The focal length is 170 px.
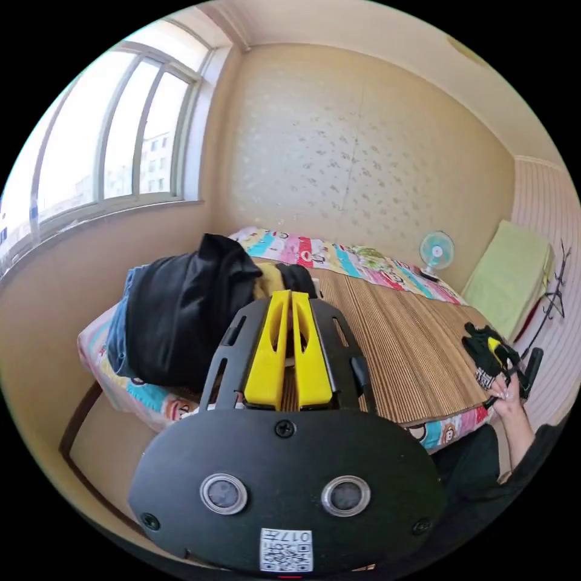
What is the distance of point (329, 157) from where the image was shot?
129.0cm

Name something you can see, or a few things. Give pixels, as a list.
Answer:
- bed (405, 344)
- black pants (181, 308)

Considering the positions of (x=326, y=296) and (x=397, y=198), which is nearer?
(x=326, y=296)

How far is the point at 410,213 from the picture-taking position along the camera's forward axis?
4.642 ft

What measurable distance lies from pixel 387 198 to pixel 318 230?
31.55 inches

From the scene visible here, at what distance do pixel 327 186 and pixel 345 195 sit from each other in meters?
0.200

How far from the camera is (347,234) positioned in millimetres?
1674

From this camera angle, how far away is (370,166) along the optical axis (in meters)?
1.269

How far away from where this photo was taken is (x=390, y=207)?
1.437 m

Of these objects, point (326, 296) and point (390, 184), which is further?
point (390, 184)

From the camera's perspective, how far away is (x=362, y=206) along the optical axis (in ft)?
4.910

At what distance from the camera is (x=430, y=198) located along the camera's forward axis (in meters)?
1.277

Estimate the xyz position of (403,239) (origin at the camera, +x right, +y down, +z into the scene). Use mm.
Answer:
(1208, -625, 1574)

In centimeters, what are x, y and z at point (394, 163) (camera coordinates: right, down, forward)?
(100.3, -131.5, 119.3)

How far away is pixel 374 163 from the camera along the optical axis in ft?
4.064

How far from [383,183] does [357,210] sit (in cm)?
39.8

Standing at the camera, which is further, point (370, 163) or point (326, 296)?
point (370, 163)

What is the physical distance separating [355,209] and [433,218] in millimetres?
921
